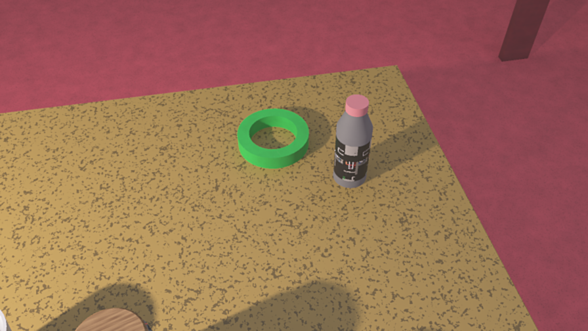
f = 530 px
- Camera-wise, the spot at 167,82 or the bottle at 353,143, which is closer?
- the bottle at 353,143
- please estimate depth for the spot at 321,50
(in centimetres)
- 234.7 cm
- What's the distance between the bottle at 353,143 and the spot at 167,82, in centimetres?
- 163.4 cm
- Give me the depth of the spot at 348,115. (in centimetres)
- 70.2 cm
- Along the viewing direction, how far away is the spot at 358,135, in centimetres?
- 70.9 cm
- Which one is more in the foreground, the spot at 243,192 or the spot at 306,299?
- the spot at 306,299
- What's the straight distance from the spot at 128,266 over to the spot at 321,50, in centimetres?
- 180.4 cm
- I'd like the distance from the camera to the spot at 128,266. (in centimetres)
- 69.5 cm
